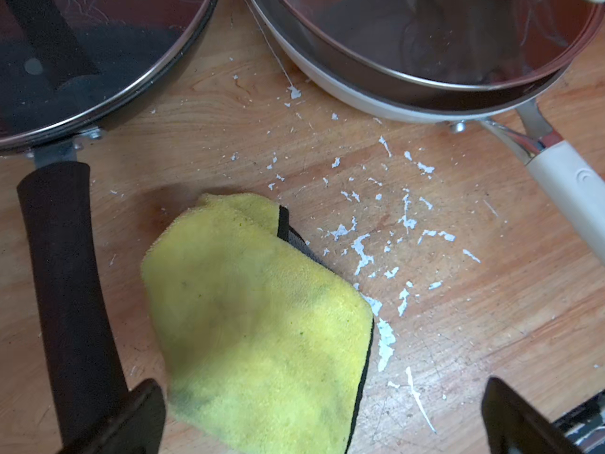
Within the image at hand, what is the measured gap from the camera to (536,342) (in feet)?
0.928

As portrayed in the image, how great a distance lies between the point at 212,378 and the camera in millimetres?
192

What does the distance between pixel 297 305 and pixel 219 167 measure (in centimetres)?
13.7

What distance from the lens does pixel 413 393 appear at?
0.265 m

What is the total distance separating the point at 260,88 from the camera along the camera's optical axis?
304 millimetres

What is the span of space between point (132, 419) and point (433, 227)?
0.272 meters

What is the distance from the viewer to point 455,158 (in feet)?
1.020

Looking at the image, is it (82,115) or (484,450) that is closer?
(82,115)

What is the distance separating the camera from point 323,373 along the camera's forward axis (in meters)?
0.228

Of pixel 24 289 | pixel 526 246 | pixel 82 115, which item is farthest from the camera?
pixel 526 246

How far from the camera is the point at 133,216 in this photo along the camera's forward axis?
27.2 centimetres

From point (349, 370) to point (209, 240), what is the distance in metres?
0.138

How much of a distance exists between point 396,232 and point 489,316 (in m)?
0.110

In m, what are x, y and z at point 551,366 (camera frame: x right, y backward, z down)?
(0.227, -0.280, 0.119)

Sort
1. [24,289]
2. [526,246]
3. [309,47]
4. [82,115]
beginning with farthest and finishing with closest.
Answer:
[526,246] → [24,289] → [309,47] → [82,115]

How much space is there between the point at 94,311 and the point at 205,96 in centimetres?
20.3

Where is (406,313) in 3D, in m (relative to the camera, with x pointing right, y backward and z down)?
(0.092, -0.277, 0.070)

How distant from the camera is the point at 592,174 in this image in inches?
8.10

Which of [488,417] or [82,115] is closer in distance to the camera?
[488,417]

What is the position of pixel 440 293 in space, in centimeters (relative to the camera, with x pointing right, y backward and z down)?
(12.6, -28.3, 5.6)

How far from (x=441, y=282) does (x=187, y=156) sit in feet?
0.826

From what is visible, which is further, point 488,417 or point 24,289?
point 24,289

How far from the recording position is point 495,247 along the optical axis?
297mm
